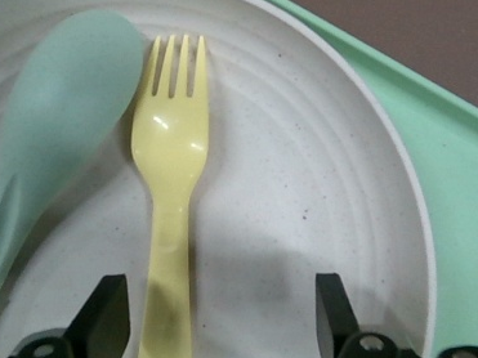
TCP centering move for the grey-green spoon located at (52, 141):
Left: 5 centimeters, up: 5 centimeters
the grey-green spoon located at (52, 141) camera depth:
15 centimeters
